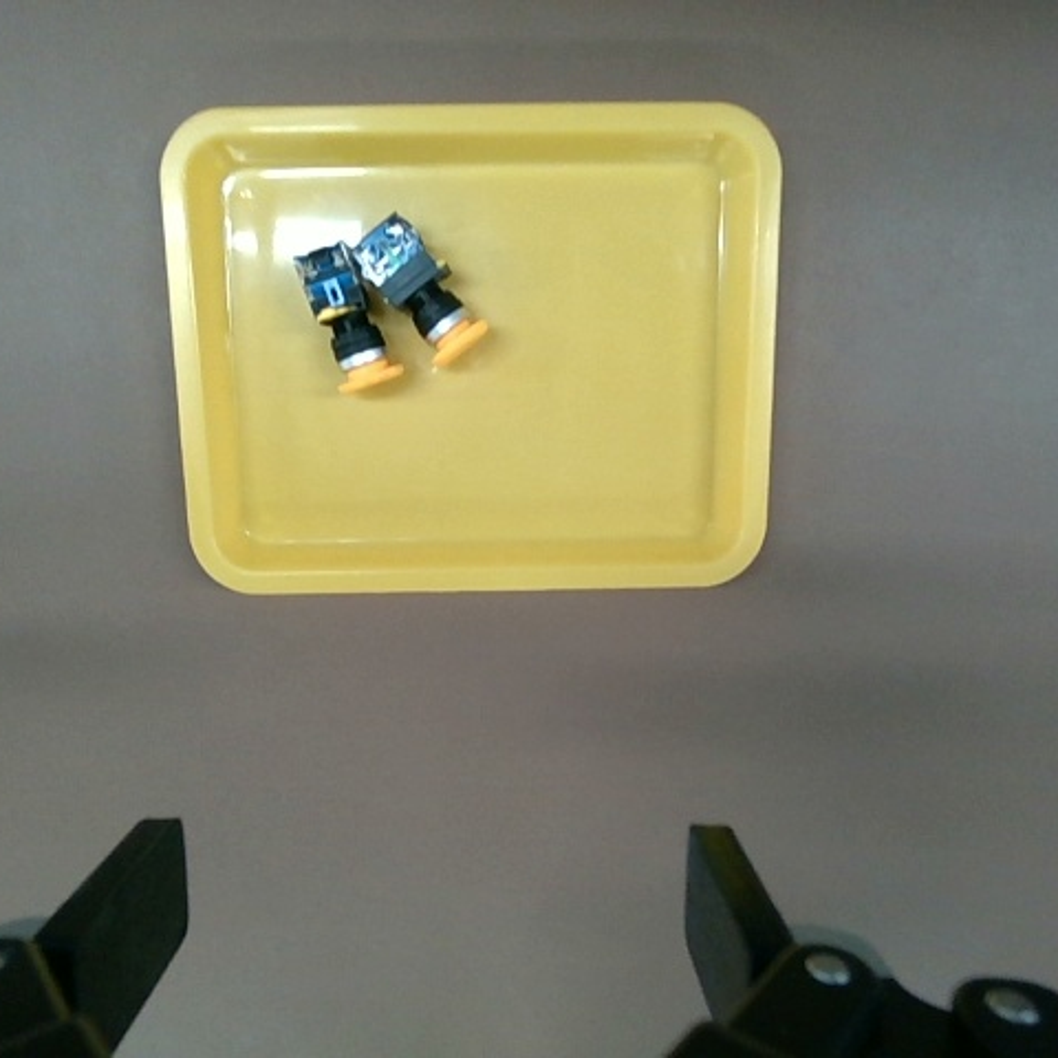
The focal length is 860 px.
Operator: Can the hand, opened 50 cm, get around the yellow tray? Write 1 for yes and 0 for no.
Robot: 1
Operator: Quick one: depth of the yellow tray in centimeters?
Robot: 51.3 cm
